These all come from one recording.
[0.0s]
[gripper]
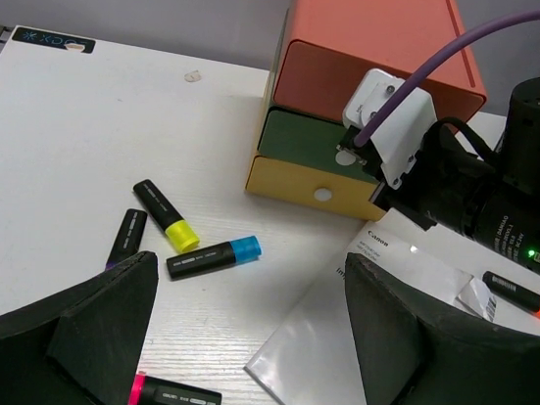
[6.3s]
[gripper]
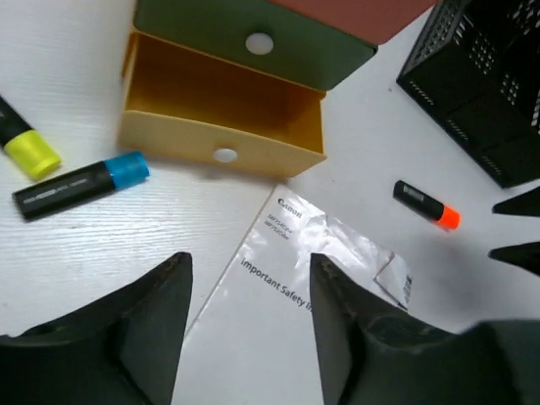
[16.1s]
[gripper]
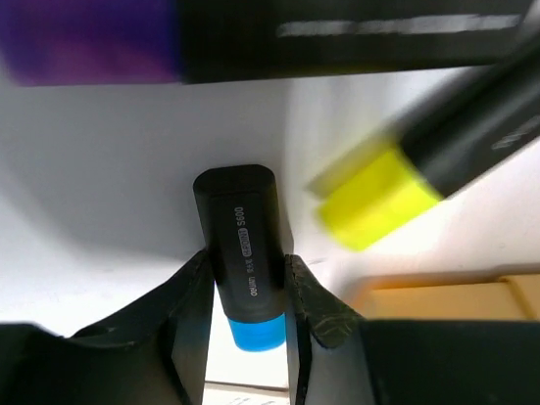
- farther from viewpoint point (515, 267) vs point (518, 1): point (515, 267)
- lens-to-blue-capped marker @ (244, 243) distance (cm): 12.3
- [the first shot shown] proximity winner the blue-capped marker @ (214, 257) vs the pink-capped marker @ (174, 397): pink-capped marker
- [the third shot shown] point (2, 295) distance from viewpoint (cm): 14.9
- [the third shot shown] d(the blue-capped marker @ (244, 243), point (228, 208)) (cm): 1.6
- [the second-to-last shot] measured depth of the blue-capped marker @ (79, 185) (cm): 30.8
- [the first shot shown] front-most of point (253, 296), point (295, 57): point (295, 57)
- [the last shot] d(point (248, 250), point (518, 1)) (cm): 9.2
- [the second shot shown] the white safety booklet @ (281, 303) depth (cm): 37.1
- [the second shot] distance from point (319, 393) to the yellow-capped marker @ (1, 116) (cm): 36.3
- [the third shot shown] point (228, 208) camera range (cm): 11.3
